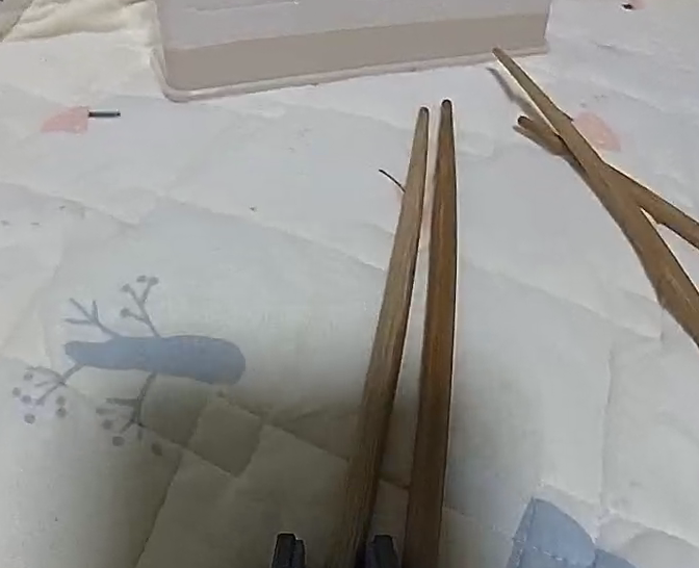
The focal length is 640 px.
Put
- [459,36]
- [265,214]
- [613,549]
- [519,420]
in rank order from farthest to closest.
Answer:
[459,36] → [265,214] → [519,420] → [613,549]

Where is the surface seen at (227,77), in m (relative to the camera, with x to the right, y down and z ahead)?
(-0.050, -0.087, 0.254)

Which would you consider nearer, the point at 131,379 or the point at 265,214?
the point at 131,379

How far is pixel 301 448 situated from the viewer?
0.454 ft

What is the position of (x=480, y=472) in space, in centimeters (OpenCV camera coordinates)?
(2.9, 4.1, 13.6)

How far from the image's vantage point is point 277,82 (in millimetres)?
259

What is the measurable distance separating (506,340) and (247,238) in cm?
8.0

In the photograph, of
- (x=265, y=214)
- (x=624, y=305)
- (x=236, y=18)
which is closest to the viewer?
(x=624, y=305)

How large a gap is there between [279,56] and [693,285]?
0.18 meters

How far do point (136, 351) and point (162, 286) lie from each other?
23 millimetres

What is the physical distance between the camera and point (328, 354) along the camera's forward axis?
0.16m

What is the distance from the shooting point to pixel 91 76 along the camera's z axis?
0.872ft

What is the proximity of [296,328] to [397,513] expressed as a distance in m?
0.06

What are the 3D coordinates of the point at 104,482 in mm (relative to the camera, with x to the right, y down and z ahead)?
(-55, 43, 130)

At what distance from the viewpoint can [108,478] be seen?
0.13 meters

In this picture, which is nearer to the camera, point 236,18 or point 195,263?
point 195,263

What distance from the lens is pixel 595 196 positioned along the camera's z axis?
0.21 meters

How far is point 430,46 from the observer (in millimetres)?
275

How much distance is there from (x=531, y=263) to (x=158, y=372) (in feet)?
0.36

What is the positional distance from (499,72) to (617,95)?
57 millimetres

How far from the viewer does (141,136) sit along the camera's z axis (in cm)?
23.1

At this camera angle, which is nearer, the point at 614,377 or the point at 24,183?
the point at 614,377

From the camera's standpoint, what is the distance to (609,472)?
13.6 cm
